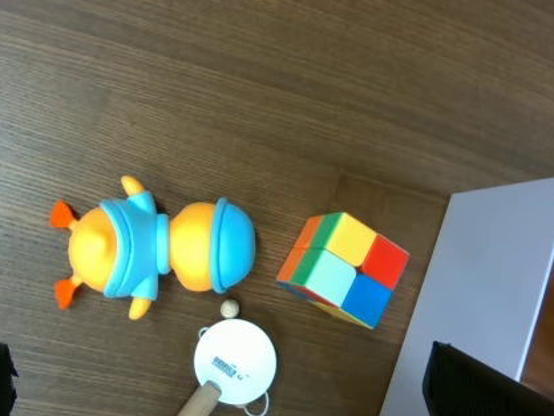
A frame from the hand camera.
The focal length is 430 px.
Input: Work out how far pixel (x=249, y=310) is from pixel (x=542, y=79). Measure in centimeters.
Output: 30 cm.
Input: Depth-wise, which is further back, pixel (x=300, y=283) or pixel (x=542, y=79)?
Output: Pixel (x=542, y=79).
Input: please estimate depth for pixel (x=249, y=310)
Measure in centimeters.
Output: 28 cm.
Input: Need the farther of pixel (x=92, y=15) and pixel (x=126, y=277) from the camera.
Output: Pixel (x=92, y=15).
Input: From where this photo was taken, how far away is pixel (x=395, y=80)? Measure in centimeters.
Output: 33 cm.
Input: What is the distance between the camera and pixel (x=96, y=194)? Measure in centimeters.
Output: 26 cm.
